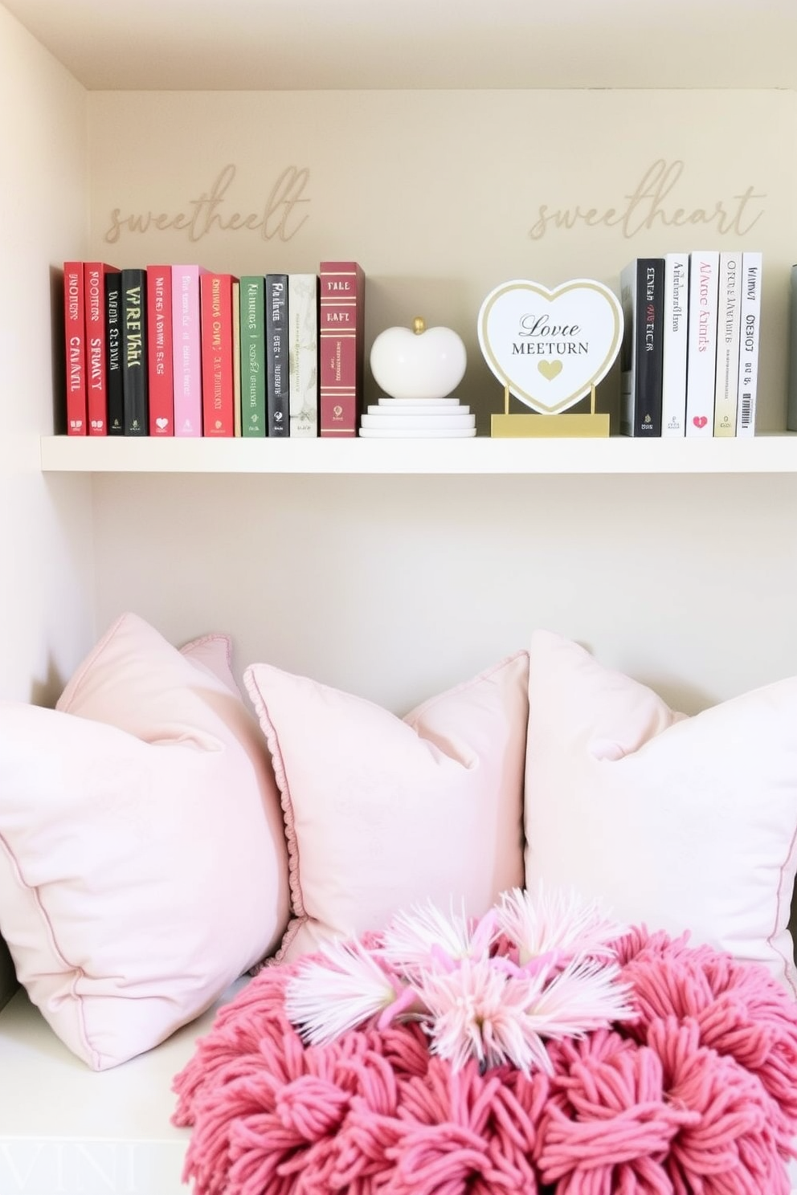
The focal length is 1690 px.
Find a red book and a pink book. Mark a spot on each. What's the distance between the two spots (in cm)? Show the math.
Red book: pixel (341, 347), depth ~ 215.1 cm
Pink book: pixel (96, 347), depth ~ 217.9 cm
Offset across the image ~ 31.7 cm
Depth offset = 217.9 - 215.1 = 2.8 cm
Straight-line distance = sqrt(offset across the image**2 + depth offset**2) = sqrt(31.7**2 + 2.8**2) = 31.8 cm
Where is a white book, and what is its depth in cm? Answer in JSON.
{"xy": [700, 343], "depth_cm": 212.7}
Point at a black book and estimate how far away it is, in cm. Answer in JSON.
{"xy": [642, 345], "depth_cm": 213.6}
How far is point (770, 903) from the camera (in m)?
2.041
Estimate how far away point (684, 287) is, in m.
2.118
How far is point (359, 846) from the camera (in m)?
2.062
